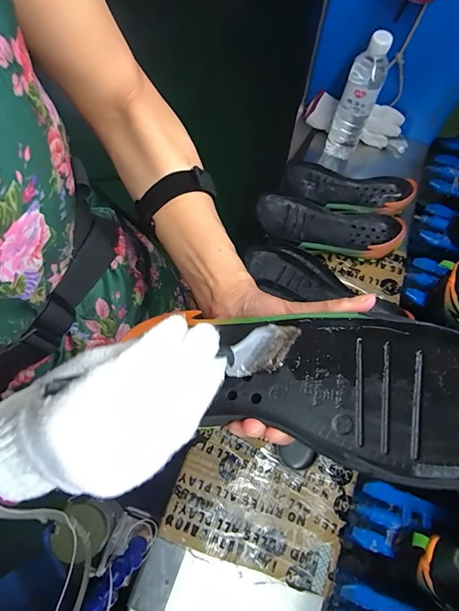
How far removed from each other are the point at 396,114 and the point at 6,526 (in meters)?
1.470

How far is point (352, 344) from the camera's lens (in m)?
0.253

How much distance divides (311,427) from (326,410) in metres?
0.017

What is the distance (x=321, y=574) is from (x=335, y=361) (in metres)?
0.386

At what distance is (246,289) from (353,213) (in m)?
0.446

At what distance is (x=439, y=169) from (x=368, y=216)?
0.902ft

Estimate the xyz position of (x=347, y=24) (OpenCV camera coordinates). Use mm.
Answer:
(206, -490, 661)

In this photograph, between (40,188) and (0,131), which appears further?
(40,188)

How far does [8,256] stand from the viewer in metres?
0.200

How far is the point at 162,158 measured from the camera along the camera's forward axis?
1.071 ft

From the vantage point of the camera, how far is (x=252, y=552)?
0.473 metres

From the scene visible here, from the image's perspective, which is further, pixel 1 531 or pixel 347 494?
pixel 1 531

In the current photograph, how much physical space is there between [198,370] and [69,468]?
8.7cm

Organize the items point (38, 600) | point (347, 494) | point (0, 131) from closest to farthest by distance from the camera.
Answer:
point (0, 131) < point (347, 494) < point (38, 600)

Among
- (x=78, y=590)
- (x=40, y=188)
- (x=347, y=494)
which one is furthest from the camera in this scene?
(x=347, y=494)

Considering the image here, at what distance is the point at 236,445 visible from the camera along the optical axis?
0.524 m

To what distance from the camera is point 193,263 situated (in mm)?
326

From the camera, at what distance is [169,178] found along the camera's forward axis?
1.074 feet

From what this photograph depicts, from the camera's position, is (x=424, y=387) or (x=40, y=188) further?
(x=424, y=387)

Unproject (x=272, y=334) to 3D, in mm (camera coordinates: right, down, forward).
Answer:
(30, 21, 252)

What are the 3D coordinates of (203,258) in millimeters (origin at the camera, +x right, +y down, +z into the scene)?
(-23, -40, 321)

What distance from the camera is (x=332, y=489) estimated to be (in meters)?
0.505

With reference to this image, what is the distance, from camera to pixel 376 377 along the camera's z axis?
0.791ft
